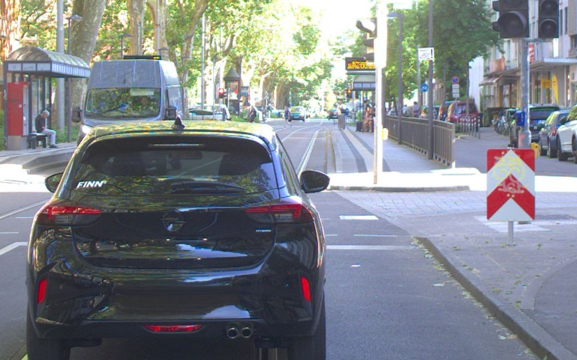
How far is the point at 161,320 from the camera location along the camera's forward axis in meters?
8.93

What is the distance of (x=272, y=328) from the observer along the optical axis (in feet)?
29.3

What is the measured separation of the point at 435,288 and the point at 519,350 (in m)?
3.76

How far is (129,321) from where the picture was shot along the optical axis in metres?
8.81

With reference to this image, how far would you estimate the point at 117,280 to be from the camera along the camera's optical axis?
899cm

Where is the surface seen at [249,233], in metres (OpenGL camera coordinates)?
(-0.21, -0.28, -9.07)

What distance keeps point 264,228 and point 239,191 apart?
236 mm

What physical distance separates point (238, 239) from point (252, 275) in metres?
0.20

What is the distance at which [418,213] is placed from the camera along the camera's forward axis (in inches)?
967

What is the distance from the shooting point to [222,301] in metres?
8.97

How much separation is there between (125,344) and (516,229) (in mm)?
12761

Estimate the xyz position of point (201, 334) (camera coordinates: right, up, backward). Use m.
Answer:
(-0.46, -0.81, -8.98)

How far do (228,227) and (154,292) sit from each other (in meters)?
0.53

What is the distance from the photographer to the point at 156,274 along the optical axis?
29.6ft

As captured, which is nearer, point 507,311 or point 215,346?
point 215,346

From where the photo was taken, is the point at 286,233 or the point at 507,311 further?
the point at 507,311

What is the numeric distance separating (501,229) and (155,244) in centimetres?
1270

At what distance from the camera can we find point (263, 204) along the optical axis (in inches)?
356

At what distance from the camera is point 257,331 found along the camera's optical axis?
365 inches

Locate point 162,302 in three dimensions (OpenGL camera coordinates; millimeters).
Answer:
(-663, -641, -8964)
